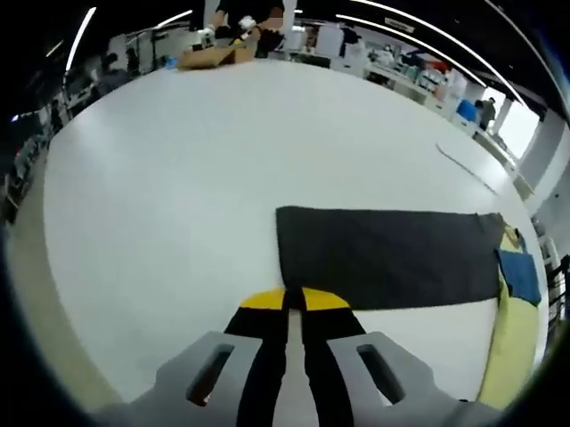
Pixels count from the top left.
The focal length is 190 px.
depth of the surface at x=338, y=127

Around 31.1 cm.

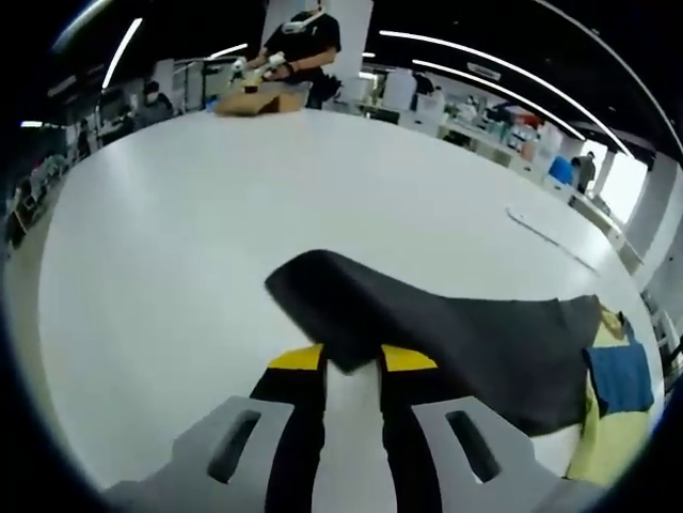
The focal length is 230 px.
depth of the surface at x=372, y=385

Around 11.5 cm.

